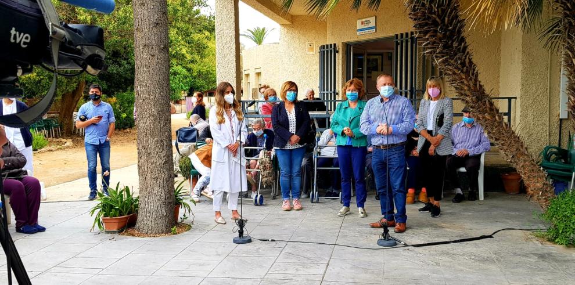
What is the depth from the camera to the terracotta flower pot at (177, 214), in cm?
705.5
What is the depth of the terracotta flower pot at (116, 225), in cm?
671.9
